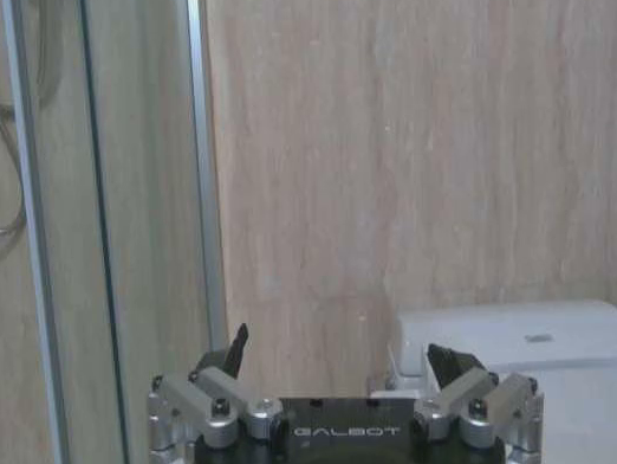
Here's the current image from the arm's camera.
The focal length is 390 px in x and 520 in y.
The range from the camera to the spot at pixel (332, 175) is 33 inches.
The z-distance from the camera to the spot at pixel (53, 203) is 16 inches.
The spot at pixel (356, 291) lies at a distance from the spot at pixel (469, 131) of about 14 inches.
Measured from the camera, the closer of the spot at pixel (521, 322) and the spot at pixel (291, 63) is the spot at pixel (521, 322).
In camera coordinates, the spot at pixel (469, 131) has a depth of 33 inches.
